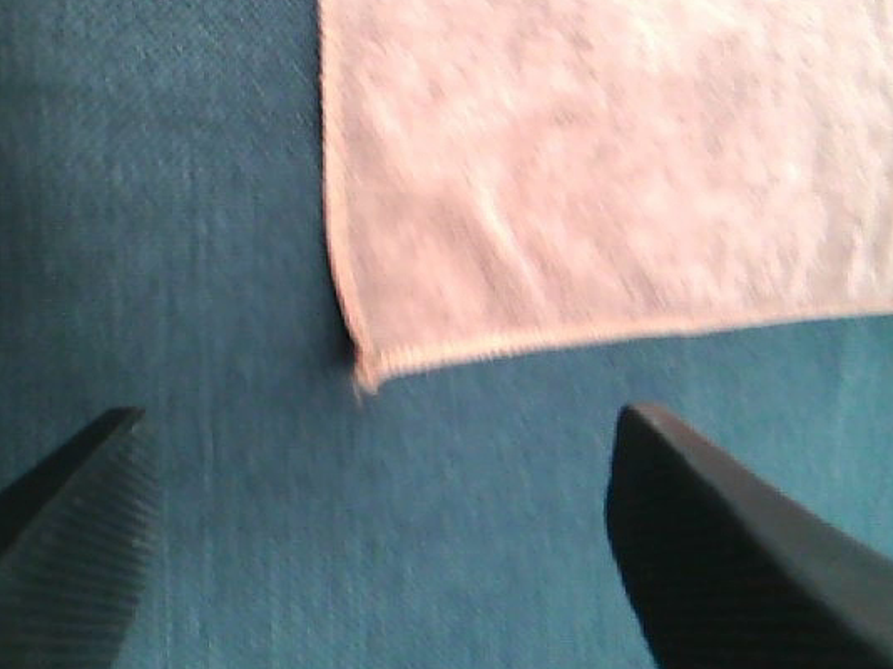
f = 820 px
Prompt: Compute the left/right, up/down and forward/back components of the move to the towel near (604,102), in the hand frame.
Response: Right by 72 mm, then up by 23 mm, then forward by 158 mm.

